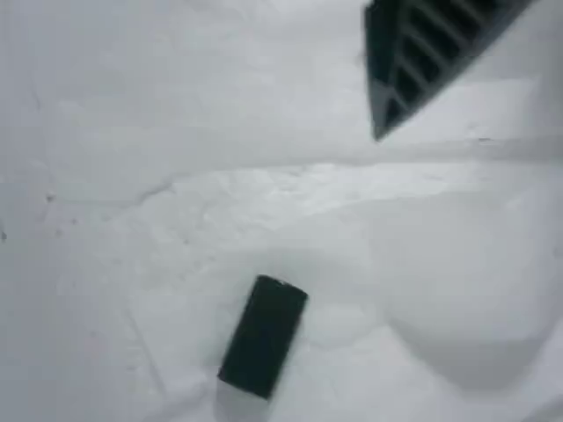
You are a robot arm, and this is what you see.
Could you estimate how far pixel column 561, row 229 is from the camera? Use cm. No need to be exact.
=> 21
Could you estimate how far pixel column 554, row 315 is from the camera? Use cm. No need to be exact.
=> 22
